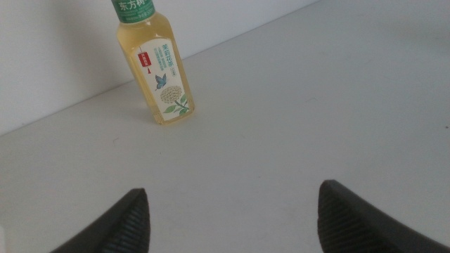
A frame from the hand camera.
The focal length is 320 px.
Forward gap along the tool axis between gripper tips and the tea bottle at pixel 158,67? No need to be exact. ~281 mm
The tea bottle at pixel 158,67 is on the left or the right of the end effector? Left
